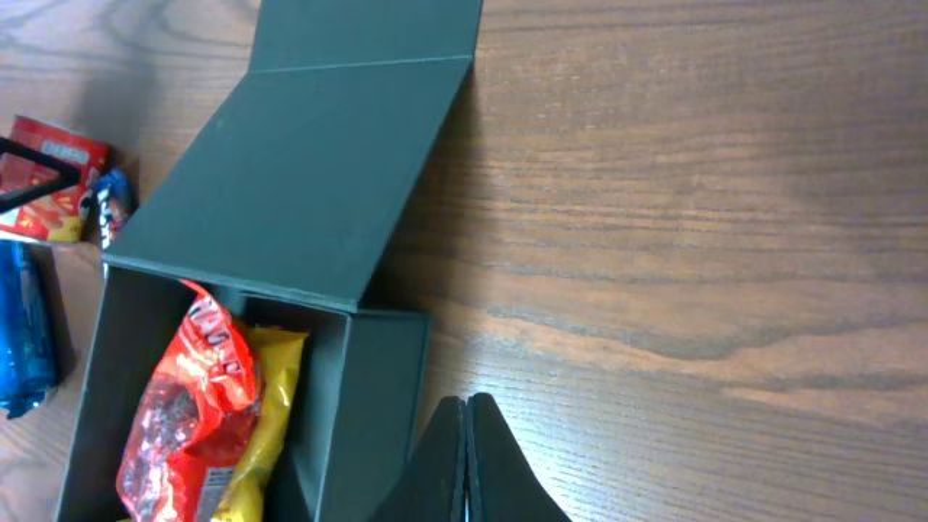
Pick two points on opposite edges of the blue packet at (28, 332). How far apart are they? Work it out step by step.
Actual span ≈ 14.8 cm
Edges: (28, 411), (29, 253)
Span in pixels = sqrt((29 - 28)^2 + (411 - 253)^2) = 158 px
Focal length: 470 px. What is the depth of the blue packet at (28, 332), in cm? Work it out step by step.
Depth = focal length * actual span / span in pixels = 470 * 14.8 / 158 = 44.0 cm
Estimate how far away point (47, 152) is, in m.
0.397
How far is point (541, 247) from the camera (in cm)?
26.8
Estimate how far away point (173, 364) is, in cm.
28.8
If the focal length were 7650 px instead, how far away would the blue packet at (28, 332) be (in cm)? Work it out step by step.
Depth = focal length * actual span / span in pixels = 7650 * 14.8 / 158 = 716.6 cm
